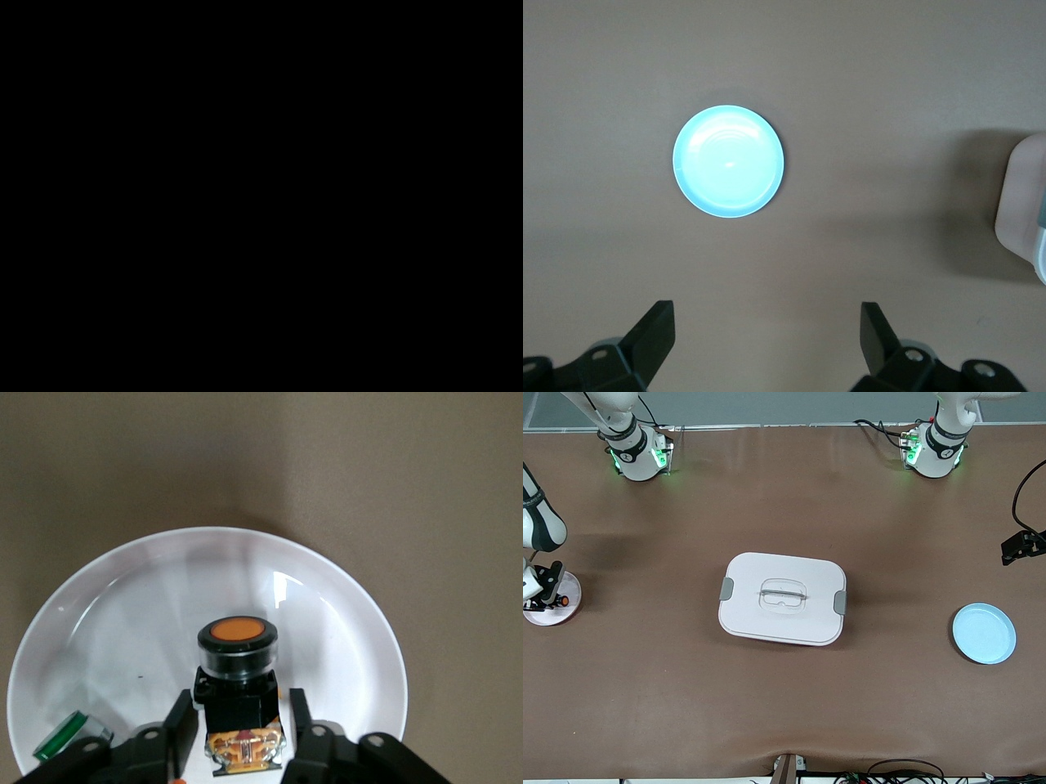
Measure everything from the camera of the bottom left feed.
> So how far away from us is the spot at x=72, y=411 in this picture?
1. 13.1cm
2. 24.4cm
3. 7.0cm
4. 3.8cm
1
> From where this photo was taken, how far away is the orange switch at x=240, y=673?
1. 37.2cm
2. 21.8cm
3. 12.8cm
3
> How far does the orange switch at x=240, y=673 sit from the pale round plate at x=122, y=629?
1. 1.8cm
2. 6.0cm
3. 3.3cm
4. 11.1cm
2
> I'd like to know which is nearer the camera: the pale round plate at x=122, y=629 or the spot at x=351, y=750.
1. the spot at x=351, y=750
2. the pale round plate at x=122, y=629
1
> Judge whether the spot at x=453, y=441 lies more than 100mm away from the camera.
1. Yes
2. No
1
